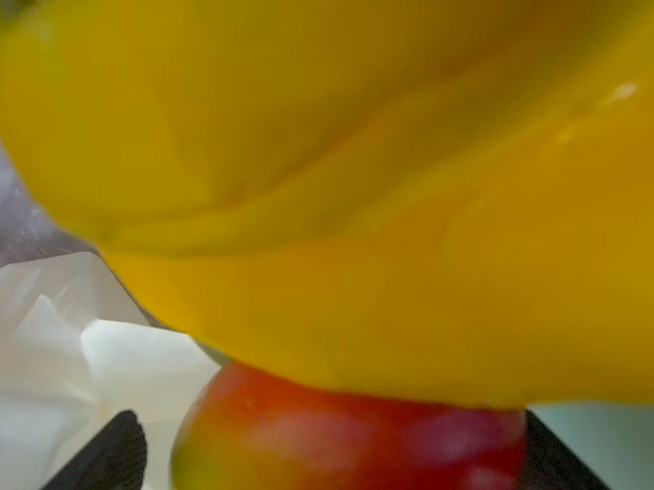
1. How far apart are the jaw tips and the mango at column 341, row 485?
around 2.3 centimeters
